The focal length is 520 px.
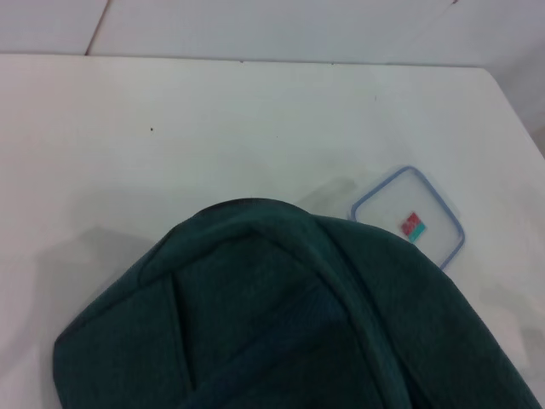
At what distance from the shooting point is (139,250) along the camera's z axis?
13.87 inches

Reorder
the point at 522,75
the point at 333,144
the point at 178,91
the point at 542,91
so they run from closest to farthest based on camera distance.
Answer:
1. the point at 178,91
2. the point at 333,144
3. the point at 522,75
4. the point at 542,91

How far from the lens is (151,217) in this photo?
369 millimetres

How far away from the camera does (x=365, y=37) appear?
558mm

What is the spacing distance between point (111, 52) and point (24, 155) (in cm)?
11.9

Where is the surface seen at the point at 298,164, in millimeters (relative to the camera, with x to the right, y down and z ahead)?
(29, -40, 481)

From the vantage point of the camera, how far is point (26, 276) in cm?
30.4

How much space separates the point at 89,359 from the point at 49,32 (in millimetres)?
229

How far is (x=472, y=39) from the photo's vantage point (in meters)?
0.685

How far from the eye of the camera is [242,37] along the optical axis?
46.3cm

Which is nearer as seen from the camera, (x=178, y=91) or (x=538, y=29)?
(x=178, y=91)

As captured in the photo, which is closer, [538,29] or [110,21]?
[110,21]

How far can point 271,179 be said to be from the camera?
45.3cm

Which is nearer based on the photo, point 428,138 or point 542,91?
point 428,138

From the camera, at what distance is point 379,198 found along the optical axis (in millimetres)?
526

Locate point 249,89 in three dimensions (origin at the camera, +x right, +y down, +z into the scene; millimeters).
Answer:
(-16, -110, 488)

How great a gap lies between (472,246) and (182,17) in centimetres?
38.8

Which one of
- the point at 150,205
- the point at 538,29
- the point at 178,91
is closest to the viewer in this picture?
the point at 150,205

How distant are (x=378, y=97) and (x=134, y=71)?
0.302 metres

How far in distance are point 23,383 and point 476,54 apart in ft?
2.297

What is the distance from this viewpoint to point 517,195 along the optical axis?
68.3cm

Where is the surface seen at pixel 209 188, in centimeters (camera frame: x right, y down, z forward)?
(-4.5, -1.4, 41.0)

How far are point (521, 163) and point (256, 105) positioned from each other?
44.3 cm
